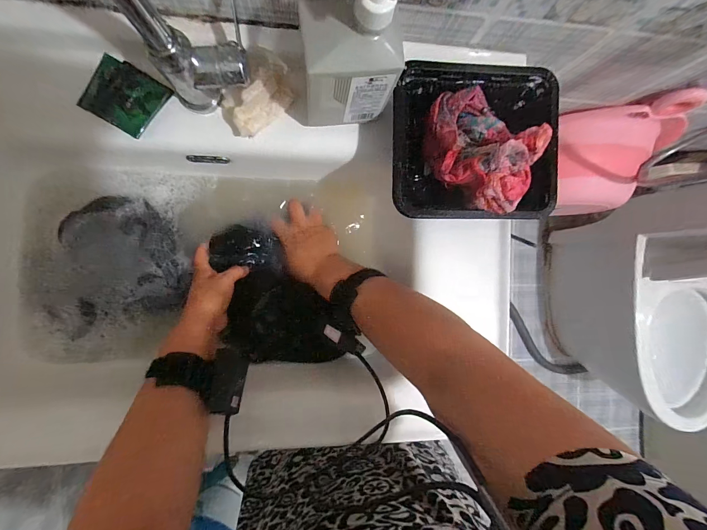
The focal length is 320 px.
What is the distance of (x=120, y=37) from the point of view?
1.151 ft

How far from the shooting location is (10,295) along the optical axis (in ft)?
1.372

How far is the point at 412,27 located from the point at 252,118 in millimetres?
206

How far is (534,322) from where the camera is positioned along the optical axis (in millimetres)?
1266

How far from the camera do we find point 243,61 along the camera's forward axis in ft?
1.059

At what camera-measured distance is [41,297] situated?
1.421ft

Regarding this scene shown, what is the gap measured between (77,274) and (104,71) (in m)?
0.266

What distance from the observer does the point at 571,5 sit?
0.329 m

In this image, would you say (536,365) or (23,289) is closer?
(23,289)

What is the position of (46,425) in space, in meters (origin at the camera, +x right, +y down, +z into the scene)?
(-0.389, 0.203, 0.406)

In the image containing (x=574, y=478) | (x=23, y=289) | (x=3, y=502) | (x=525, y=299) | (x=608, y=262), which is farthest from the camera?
(x=525, y=299)

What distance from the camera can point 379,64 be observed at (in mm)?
280

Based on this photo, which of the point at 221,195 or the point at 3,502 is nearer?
the point at 221,195

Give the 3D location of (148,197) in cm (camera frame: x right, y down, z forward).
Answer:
(-28.9, -9.5, 45.2)

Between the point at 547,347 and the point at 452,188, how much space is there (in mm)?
1226

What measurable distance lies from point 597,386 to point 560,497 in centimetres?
152.0

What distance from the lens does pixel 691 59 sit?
16.34 inches

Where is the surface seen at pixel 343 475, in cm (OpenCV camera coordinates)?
(-1.6, 35.3, 53.9)

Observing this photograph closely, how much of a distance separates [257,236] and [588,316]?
3.929 feet

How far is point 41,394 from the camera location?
0.413 metres

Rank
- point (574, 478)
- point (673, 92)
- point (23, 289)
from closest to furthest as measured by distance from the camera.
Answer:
point (574, 478) < point (23, 289) < point (673, 92)

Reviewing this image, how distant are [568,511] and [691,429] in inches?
45.38

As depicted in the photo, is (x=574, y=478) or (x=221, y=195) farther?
(x=221, y=195)
